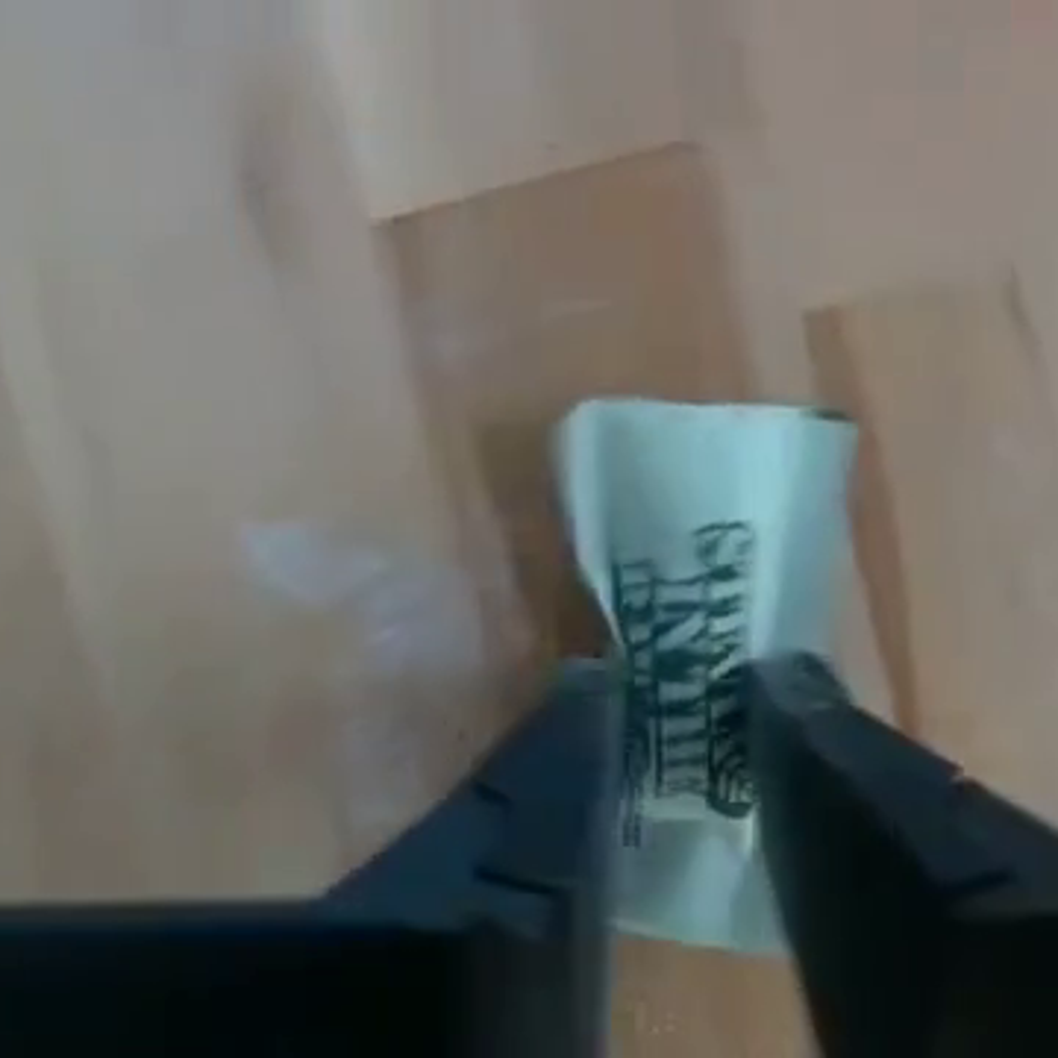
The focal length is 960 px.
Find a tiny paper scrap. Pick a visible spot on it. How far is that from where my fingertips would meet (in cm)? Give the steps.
Where the fingertips would meet: pixel (693, 695), depth ~ 10.9 cm
Tiny paper scrap: pixel (700, 483), depth ~ 9.1 cm
Ahead = object depth - fingertip depth = 9.1 - 10.9 = -1.8 cm
Right of the fingertips ~ -0.1 cm
Down from the fingertips ~ -2.3 cm
Straight-line distance = sqrt(ahead**2 + right**2 + down**2) = sqrt((-1.8)**2 + (-0.1)**2 + (-2.3)**2) = 2.9 cm
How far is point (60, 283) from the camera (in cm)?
9.7
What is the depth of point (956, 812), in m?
0.069
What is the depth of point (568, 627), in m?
0.102
